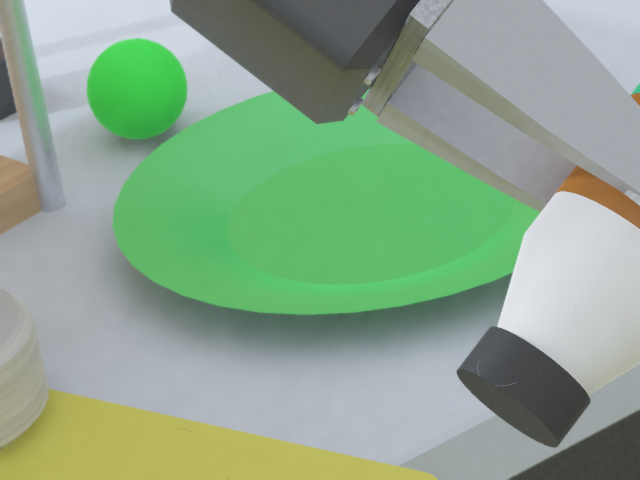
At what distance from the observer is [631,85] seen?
109.3 centimetres

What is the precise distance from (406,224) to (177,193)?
0.09m

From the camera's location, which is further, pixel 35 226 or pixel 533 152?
pixel 35 226

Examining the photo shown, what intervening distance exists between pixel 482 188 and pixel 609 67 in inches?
4.36

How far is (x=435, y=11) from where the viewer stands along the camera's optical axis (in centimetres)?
63.2

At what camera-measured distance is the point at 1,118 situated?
3.757ft

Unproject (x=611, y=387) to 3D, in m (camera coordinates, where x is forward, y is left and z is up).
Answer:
(0.930, -0.097, -0.049)

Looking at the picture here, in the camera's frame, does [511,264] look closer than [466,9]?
No

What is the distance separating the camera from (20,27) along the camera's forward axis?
3.388 ft

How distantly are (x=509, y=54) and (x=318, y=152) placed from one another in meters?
0.43

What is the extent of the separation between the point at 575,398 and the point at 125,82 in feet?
1.51

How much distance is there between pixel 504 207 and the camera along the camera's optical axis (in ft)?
3.32

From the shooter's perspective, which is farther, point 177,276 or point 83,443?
point 177,276

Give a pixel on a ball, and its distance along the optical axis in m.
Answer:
(137, 88), 1.087 m

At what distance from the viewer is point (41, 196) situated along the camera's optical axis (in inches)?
41.97

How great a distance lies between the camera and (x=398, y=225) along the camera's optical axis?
1.01 meters

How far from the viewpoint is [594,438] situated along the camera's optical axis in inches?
73.10

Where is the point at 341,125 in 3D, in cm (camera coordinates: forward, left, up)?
(107.8, -0.8, 4.4)
